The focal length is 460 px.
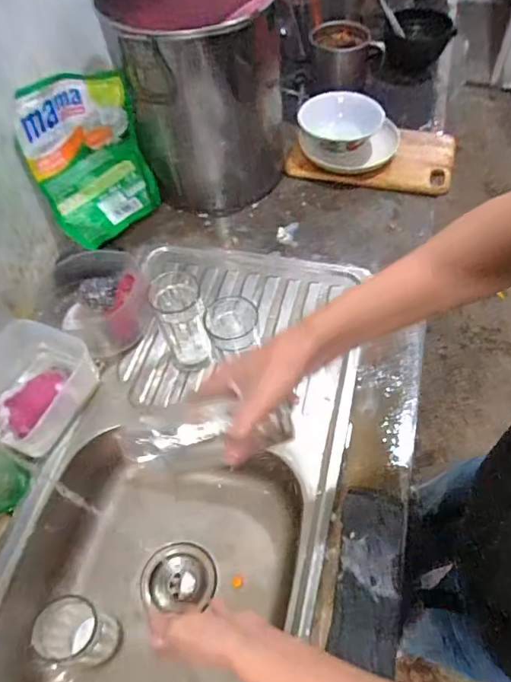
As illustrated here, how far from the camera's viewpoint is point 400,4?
1217mm

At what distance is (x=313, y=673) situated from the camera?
0.33 meters

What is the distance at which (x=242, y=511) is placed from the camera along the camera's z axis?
2.248ft

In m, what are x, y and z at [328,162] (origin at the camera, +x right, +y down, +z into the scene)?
(0.143, -0.329, 0.918)

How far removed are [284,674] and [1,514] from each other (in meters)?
0.42

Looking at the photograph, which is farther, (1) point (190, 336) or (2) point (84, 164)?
(2) point (84, 164)

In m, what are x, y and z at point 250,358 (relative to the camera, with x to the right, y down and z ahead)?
(-0.002, 0.017, 0.395)

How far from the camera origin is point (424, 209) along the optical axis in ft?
2.84

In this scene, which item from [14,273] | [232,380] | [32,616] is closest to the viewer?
[232,380]

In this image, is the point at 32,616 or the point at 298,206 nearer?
the point at 32,616

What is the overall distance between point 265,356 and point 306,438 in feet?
0.98

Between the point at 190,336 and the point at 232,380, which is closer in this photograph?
the point at 232,380

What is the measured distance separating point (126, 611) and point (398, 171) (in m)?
0.90

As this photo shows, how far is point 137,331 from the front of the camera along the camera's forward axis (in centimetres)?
71.6

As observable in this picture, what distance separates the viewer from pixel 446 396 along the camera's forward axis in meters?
1.57

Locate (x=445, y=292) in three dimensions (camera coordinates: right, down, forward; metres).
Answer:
(0.158, -0.038, 0.377)

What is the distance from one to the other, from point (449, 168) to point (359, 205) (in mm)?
199

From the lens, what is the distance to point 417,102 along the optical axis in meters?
1.08

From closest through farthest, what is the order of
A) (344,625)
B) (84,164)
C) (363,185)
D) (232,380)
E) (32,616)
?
(232,380) < (344,625) < (32,616) < (84,164) < (363,185)

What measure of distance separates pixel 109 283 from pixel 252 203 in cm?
31.1

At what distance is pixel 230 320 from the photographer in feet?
2.27

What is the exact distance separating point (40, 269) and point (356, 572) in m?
0.66

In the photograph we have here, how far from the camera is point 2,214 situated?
69.0 cm
